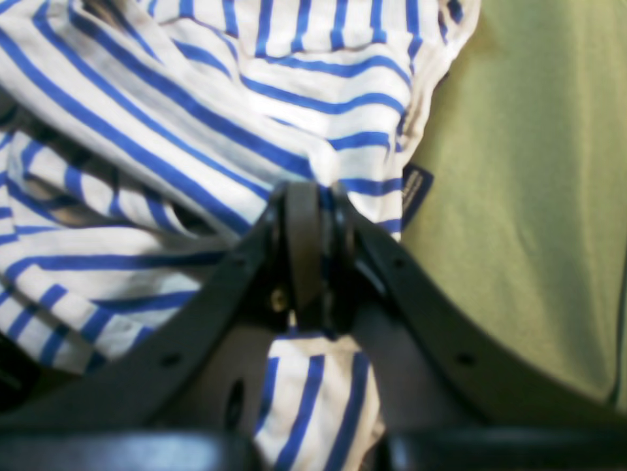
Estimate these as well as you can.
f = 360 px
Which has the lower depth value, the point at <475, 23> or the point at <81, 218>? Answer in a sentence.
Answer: Of the point at <475, 23> and the point at <81, 218>, nearest the camera position is the point at <81, 218>.
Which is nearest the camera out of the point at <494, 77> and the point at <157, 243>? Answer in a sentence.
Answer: Between the point at <494, 77> and the point at <157, 243>, the lens is nearest to the point at <157, 243>.
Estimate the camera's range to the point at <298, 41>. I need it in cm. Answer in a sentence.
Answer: The point at <298, 41> has a depth from the camera of 18 cm.
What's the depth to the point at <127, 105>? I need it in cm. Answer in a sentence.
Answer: Relative to the camera, the point at <127, 105> sits at a depth of 14 cm.
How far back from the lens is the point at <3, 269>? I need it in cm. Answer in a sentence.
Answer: The point at <3, 269> has a depth from the camera of 14 cm.
